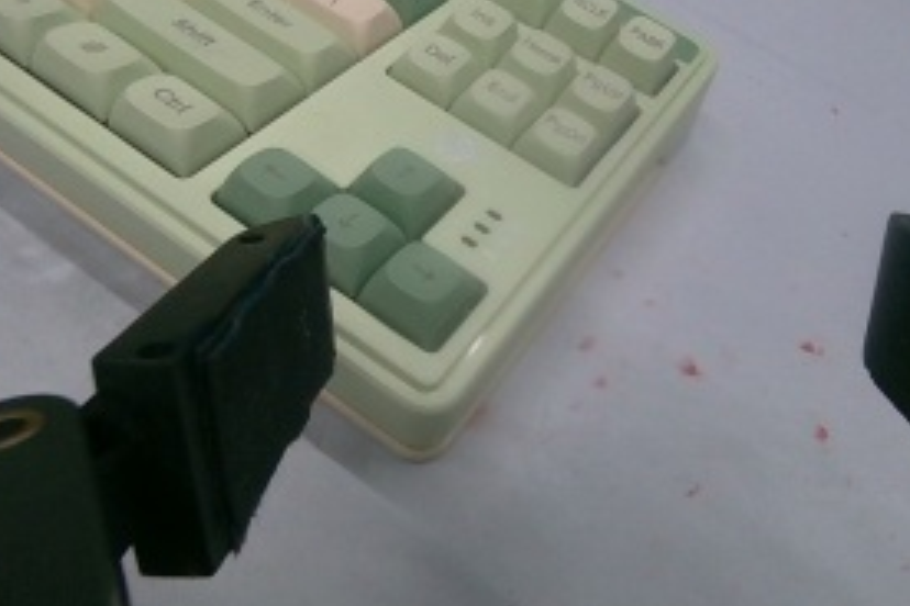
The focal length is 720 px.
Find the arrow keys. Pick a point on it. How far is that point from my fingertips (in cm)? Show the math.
Where the fingertips would meet: pixel (599, 275), depth: about 11.2 cm
Arrow keys: pixel (357, 225), depth: about 14.5 cm
Ahead = object depth - fingertip depth = 14.5 - 11.2 = 3.3 cm
Right of the fingertips: about -4.6 cm
Down from the fingertips: about -0.8 cm
Total distance = sqrt(ahead^2 + right^2 + down^2) = sqrt(3.3^2 + (-4.6)^2 + (-0.8)^2) = 5.7 cm
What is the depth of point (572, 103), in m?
0.186
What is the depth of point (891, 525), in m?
0.170
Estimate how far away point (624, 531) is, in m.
0.150
